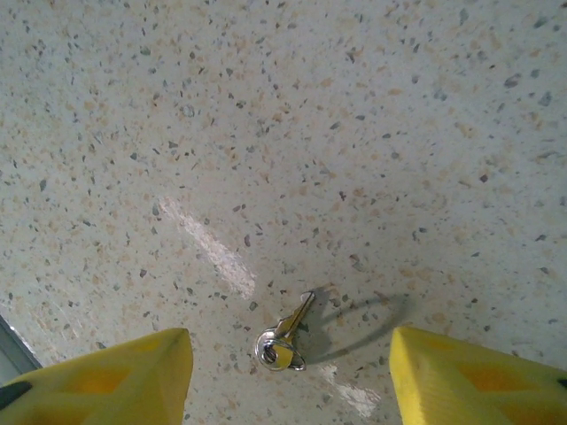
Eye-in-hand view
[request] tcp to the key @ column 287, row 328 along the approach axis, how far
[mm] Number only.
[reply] 19
